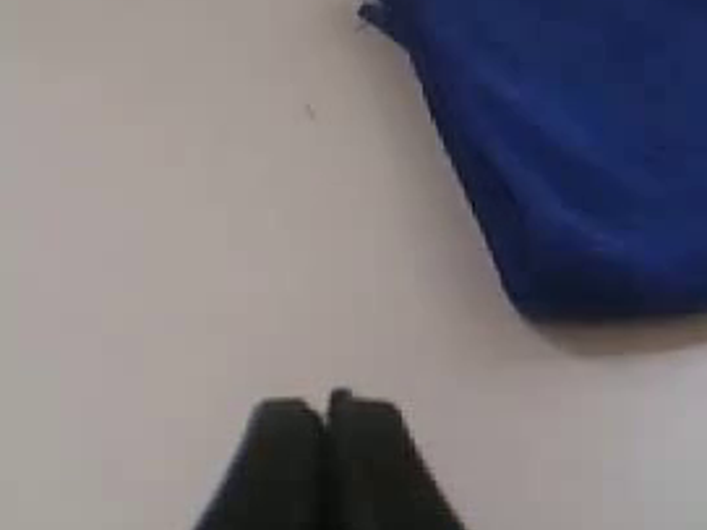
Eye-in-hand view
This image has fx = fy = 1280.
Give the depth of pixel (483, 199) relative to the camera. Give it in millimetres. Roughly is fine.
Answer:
386 mm.
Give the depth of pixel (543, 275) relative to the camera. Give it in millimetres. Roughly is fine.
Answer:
361 mm.
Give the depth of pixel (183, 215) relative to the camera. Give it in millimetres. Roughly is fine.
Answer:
378 mm.
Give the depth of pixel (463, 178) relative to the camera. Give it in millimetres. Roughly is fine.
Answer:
397 mm.
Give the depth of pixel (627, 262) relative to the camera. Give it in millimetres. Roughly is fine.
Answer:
366 mm.
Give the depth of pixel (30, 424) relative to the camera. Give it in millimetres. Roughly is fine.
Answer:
323 mm.
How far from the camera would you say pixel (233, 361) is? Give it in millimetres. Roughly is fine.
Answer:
344 mm.
